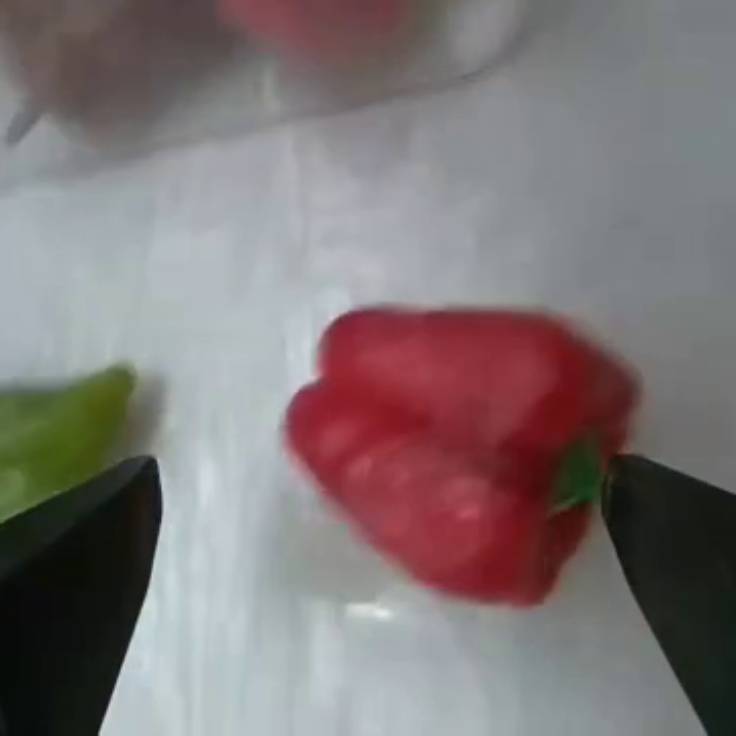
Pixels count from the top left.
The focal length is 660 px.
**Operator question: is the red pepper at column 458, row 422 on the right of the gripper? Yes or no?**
Yes.

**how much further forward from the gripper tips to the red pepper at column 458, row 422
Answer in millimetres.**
Approximately 26 millimeters.

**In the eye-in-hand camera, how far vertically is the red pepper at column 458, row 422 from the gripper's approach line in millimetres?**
1 millimeter up.

